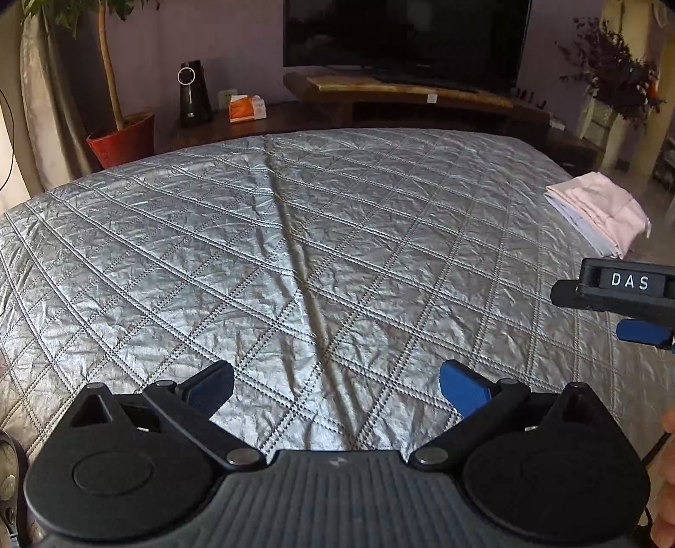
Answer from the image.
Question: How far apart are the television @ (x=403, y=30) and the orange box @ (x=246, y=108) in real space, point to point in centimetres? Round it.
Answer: 65 centimeters

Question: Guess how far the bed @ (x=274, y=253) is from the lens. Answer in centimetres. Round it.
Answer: 30 centimeters

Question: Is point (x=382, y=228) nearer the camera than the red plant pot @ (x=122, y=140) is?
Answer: yes

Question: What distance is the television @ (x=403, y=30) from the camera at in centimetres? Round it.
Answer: 91 centimeters

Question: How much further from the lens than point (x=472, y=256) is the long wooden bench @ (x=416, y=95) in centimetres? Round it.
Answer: 65 centimeters

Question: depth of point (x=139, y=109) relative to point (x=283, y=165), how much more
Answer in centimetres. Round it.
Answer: 58 centimeters

